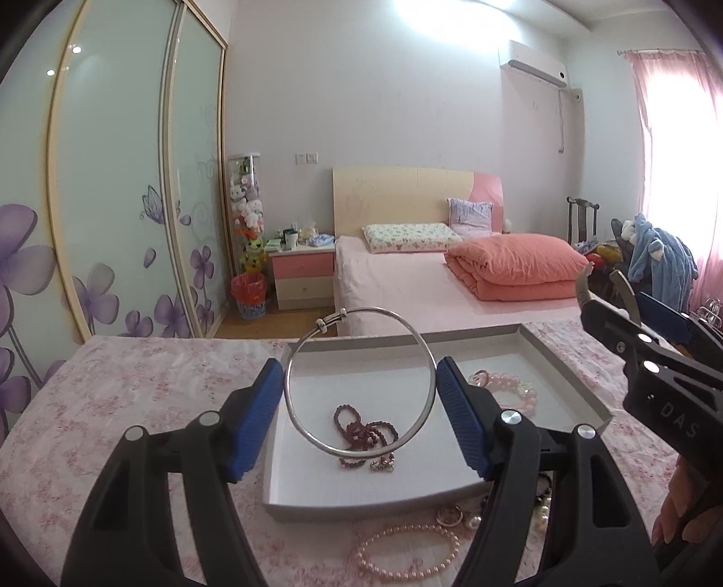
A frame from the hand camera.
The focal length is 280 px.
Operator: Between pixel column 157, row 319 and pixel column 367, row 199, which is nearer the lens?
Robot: pixel column 157, row 319
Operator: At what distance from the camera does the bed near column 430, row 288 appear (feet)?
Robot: ~4.3 ft
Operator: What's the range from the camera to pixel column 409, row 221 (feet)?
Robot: ~7.2 ft
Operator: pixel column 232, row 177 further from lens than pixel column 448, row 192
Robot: no
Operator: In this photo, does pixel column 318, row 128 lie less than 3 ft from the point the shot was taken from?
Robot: no
